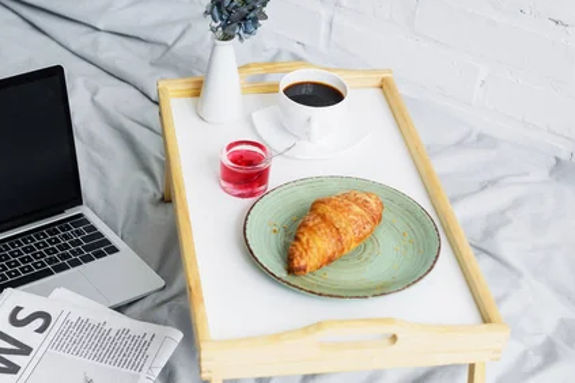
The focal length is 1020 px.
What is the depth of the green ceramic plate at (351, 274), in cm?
115.2
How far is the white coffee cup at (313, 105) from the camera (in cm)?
130.8
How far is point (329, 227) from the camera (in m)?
1.108
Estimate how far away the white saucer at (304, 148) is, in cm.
132.9
